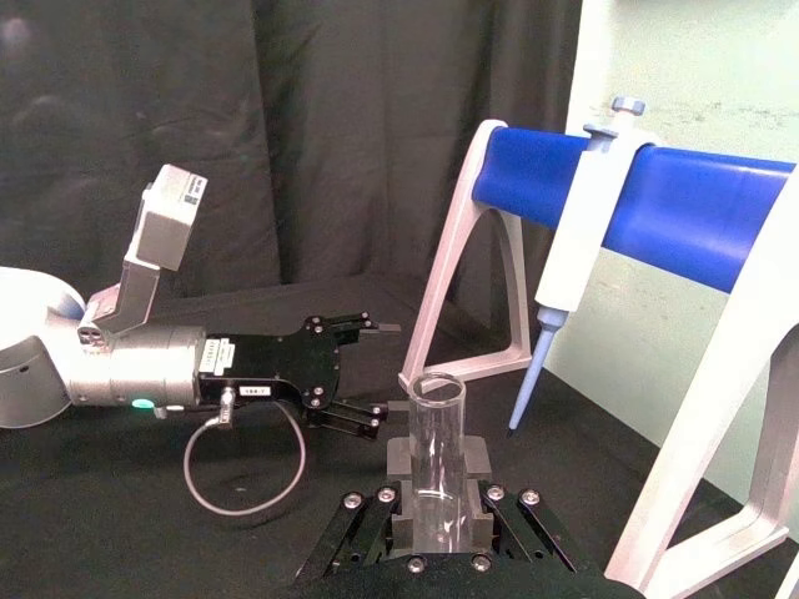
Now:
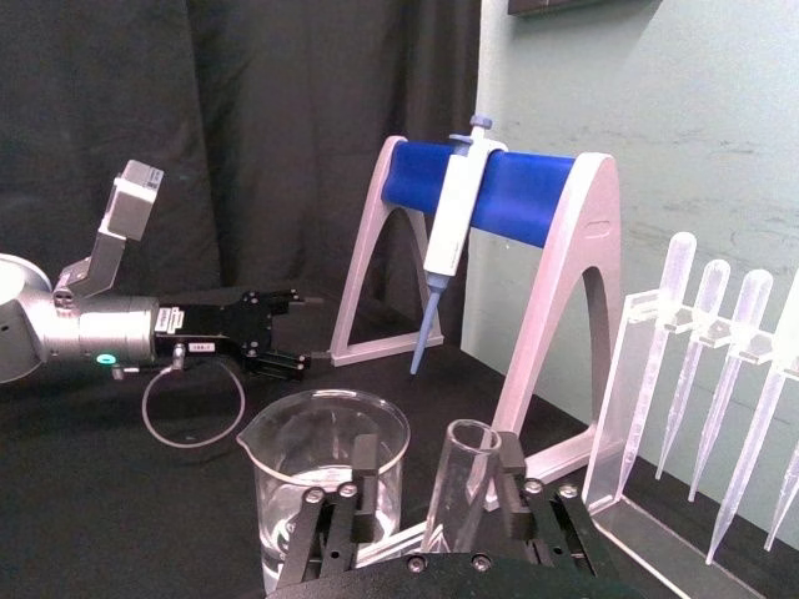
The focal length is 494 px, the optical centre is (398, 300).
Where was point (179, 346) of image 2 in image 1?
[227, 390]
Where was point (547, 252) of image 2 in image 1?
[737, 301]
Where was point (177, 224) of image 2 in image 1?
[235, 215]
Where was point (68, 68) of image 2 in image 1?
[117, 43]
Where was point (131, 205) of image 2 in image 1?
[164, 227]
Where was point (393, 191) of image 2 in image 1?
[489, 190]
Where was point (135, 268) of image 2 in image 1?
[188, 265]
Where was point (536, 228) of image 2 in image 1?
[714, 263]
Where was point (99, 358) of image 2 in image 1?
[134, 403]
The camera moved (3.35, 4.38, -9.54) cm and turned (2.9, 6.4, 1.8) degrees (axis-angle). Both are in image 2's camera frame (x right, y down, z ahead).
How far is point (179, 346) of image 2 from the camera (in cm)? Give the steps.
Match in image 1: (227, 390)
Lens distortion: small
With the camera's turn undone = (227, 390) rotated by (-2.9, -6.4, -1.8) degrees = (164, 428)
Parallax in y = 428 - 346 = 82 px
Pixels from centre = 428 - 300 = 128 px
Depth = (focal length × move down - pixels from centre × move ahead) / parallax = (494 × 4.38 - 128 × (-9.54)) / 82 = (2163.72 - (-1221.12)) / 82 = 3384.84 / 82 = 41.3 cm
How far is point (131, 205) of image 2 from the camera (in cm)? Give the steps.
Match in image 1: (164, 227)
Lens distortion: small
With the camera's turn undone = (164, 227) rotated by (-2.9, -6.4, -1.8) degrees = (92, 257)
Parallax in y = 257 - 205 = 52 px
Pixels from centre = 257 - 300 = -43 px
Depth = (focal length × move down - pixels from centre × move ahead) / parallax = (494 × 4.38 - (-43) × (-9.54)) / 52 = (2163.72 - 410.22) / 52 = 1753.5 / 52 = 33.7 cm
